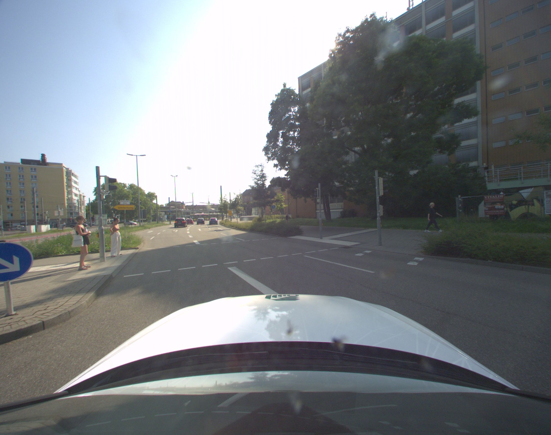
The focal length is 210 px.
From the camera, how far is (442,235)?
737 cm

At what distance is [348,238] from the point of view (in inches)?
497

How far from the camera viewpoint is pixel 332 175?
789 inches

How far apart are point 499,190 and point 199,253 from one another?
1804 centimetres

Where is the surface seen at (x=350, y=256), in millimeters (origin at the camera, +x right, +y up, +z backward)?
(2654, -1471, -7740)

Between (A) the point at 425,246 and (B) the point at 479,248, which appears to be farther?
(A) the point at 425,246

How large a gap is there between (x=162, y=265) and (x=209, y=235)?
12385 millimetres

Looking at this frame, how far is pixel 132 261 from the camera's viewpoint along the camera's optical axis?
772 centimetres

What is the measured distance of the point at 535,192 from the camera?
39.0 feet

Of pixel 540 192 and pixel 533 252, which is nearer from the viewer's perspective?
pixel 533 252

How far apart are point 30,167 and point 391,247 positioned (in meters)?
117

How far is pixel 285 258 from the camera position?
766 centimetres

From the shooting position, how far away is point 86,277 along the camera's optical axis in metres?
5.57

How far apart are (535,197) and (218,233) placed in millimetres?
23540

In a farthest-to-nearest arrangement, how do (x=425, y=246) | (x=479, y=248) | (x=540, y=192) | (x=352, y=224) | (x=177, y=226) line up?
1. (x=177, y=226)
2. (x=352, y=224)
3. (x=540, y=192)
4. (x=425, y=246)
5. (x=479, y=248)

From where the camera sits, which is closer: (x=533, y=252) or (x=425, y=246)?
(x=533, y=252)

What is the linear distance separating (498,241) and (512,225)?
7729 millimetres

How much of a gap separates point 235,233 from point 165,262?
45.2ft

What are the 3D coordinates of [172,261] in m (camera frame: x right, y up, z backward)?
(-3.84, -1.62, -7.45)

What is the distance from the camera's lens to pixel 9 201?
71811mm

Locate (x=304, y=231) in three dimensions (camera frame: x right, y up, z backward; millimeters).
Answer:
(2253, -1317, -18502)

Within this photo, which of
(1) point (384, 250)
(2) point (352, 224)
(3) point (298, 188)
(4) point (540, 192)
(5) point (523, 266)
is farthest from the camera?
(3) point (298, 188)

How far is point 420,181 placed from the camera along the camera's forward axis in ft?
54.2
